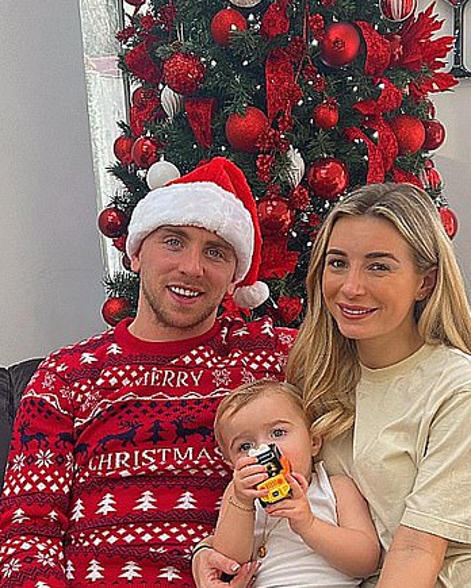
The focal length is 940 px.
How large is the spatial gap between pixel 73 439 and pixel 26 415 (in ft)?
0.30

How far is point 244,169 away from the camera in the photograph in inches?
89.7

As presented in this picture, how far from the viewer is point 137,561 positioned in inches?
59.8

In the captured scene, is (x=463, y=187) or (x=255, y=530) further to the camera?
(x=463, y=187)

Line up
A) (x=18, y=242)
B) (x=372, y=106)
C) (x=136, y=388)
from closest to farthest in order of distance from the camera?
(x=136, y=388) < (x=372, y=106) < (x=18, y=242)

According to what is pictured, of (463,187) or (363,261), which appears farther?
(463,187)

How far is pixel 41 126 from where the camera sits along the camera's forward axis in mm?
2902

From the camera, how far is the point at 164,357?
1.69 m

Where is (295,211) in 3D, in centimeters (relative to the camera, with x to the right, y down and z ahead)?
(15, -20, 232)

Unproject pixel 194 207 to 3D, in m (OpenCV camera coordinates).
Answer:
(-0.07, -0.16, 1.71)

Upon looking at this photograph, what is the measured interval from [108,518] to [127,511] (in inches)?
1.3

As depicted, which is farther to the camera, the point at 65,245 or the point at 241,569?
the point at 65,245

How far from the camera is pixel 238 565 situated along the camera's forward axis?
1404 mm

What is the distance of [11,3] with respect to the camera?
9.14ft

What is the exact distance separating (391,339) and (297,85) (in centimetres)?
96

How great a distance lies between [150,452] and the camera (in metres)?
1.60

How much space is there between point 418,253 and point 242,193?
0.52m

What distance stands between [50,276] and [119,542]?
5.08 ft

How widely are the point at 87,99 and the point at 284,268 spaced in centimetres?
115

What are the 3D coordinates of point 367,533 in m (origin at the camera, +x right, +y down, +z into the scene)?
(0.20, 0.36, 1.40)

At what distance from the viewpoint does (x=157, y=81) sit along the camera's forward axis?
2430mm

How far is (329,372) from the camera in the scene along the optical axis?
152 cm

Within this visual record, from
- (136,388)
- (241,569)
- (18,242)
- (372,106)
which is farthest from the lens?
(18,242)
